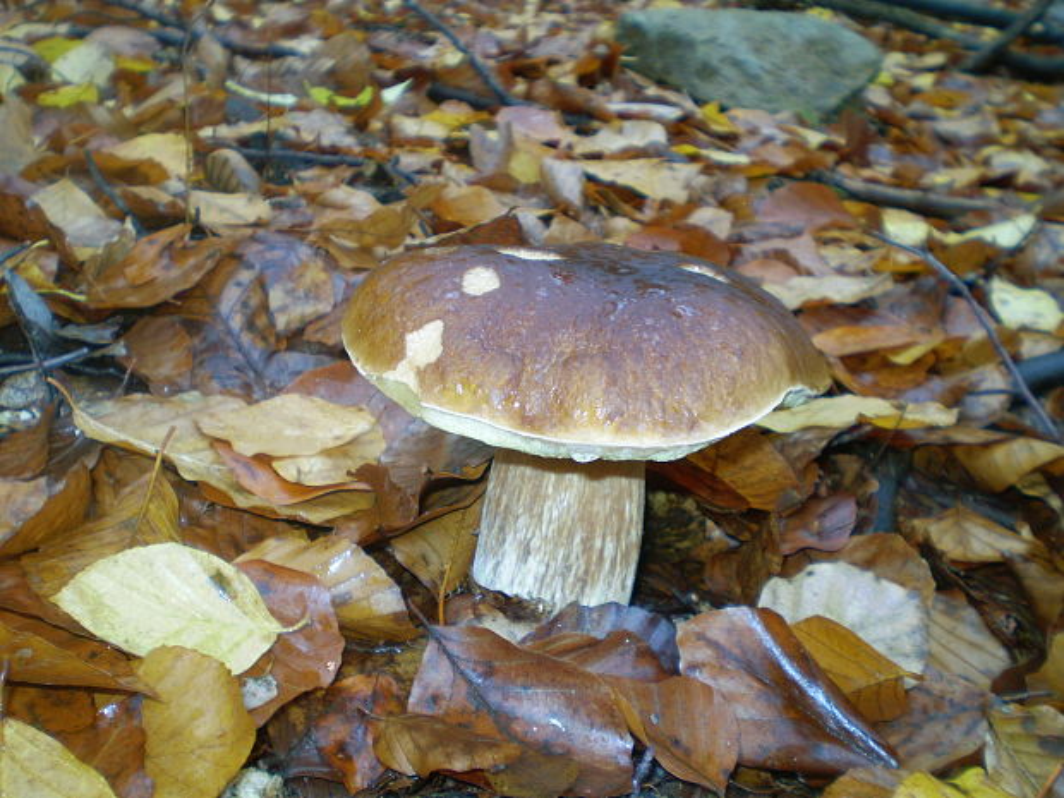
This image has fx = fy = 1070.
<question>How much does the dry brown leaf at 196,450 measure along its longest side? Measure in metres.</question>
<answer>0.094 m.</answer>
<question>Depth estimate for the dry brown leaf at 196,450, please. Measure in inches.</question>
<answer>12.8 in.</answer>
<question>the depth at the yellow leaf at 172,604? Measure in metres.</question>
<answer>0.266 m.</answer>
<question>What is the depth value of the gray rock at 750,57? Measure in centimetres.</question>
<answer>74.6 cm.</answer>
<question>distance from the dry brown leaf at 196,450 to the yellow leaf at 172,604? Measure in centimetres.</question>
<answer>7.0 cm.</answer>
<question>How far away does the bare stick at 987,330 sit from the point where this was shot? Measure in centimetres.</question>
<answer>39.6 cm.</answer>
